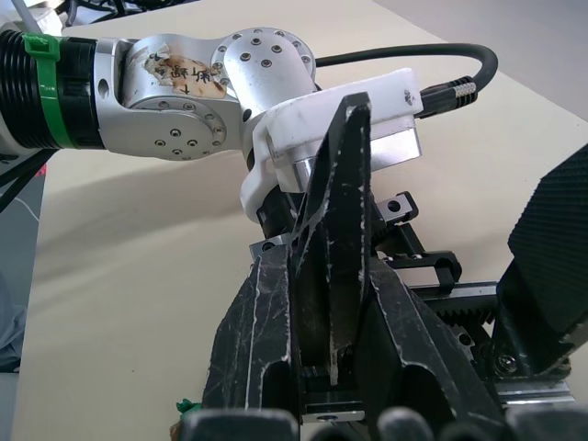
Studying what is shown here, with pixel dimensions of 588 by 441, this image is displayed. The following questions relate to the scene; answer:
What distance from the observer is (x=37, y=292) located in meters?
0.20

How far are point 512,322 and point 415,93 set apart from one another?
0.07 metres

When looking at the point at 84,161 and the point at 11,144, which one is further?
the point at 84,161

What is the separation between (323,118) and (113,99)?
120mm

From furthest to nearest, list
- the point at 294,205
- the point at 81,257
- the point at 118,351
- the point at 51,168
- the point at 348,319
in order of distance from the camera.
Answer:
the point at 51,168 → the point at 81,257 → the point at 118,351 → the point at 294,205 → the point at 348,319

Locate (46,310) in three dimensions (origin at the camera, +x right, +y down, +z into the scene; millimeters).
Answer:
(-136, 51, 195)

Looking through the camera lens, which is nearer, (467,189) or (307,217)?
(307,217)

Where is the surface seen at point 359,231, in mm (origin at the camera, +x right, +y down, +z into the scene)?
(12, 3, 65)

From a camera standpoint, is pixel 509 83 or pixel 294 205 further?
pixel 509 83

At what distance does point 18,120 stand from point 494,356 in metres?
0.22

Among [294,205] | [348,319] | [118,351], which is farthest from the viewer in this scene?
[118,351]

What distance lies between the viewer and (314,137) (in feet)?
0.37

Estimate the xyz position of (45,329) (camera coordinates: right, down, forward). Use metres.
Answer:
(-0.131, 0.059, 0.186)

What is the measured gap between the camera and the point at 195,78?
182mm

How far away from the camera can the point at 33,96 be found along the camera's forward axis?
0.17 metres

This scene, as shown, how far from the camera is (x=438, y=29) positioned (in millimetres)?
380

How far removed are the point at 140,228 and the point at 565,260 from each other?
0.22 m

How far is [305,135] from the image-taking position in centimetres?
11.1

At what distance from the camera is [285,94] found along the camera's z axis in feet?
0.56

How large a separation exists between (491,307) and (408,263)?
2.8cm

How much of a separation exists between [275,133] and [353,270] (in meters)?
0.06

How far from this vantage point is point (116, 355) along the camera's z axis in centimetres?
17.4

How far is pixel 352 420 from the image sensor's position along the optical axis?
0.276 feet
